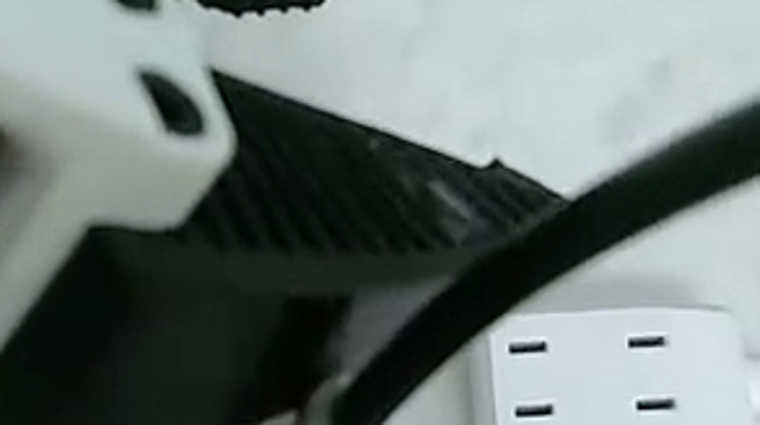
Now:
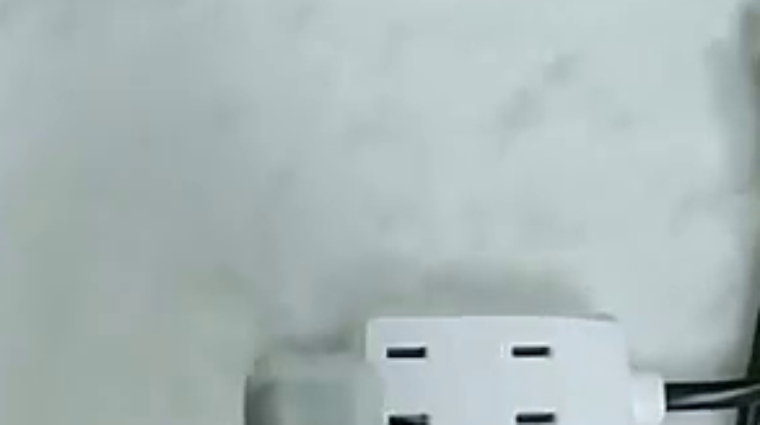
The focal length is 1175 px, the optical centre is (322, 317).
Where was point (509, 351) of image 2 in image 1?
[626, 342]
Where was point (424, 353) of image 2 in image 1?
[544, 347]
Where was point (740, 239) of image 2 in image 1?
out of view
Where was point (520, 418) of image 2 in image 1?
[640, 405]
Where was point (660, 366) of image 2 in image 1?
out of view
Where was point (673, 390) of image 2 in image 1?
out of view
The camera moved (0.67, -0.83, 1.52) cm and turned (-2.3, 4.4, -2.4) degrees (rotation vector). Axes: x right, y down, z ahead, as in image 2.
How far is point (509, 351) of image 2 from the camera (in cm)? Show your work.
Same point in image 1: (626, 342)
Lens distortion: small
With the camera's turn undone = (626, 342) rotated by (2.3, -4.4, 2.4) degrees = (531, 305)
Parallax in y = 305 − 351 = -46 px
Pixels from centre = 305 − 317 = -12 px
Depth = (focal length × move down − pixels from centre × move ahead) / parallax = (1175 × (-0.83) − (-12) × 1.52) / (-46) = (-975.25 − (-18.24)) / (-46) = -957.01 / (-46) = 20.8 cm
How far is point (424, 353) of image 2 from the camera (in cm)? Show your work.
Same point in image 1: (544, 347)
Lens distortion: small
With the camera's turn undone = (544, 347) rotated by (2.3, -4.4, 2.4) degrees = (451, 307)
Parallax in y = 307 − 353 = -46 px
Pixels from centre = 307 − 317 = -10 px
Depth = (focal length × move down − pixels from centre × move ahead) / parallax = (1175 × (-0.83) − (-10) × 1.52) / (-46) = (-975.25 − (-15.2)) / (-46) = -960.05 / (-46) = 20.9 cm
